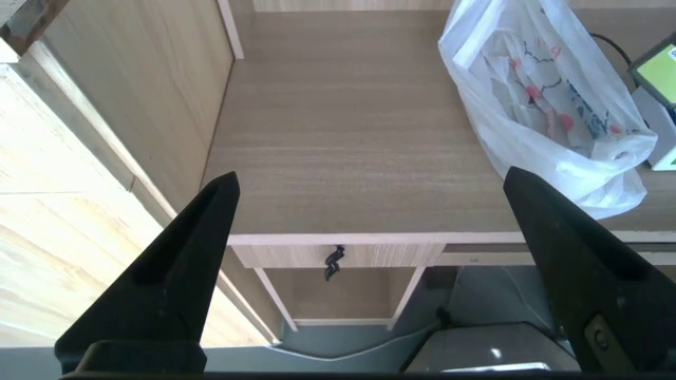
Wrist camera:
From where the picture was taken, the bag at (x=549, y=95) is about 49.4 centimetres away.
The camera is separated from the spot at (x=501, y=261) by 52.3 centimetres.
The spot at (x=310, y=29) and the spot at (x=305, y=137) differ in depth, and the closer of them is the spot at (x=305, y=137).
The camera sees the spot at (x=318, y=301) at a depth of 94.4 centimetres.
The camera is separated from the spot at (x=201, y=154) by 43.5 centimetres.
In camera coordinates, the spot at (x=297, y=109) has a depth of 50.7 centimetres.
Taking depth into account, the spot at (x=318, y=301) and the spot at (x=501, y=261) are 54.8 centimetres apart.
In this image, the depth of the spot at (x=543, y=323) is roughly 101.3 centimetres.
